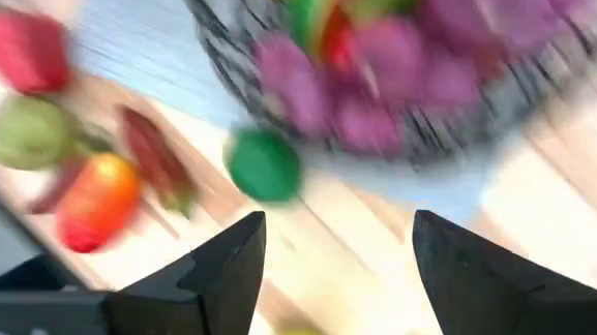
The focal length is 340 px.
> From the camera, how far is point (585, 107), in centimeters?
29.7 cm.
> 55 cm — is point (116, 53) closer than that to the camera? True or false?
True.
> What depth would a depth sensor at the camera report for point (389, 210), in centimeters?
34.1 cm.
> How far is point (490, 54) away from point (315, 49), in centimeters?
12.8 cm.
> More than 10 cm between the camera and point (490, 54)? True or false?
True.
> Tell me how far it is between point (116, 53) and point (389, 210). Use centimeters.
34.9 cm.
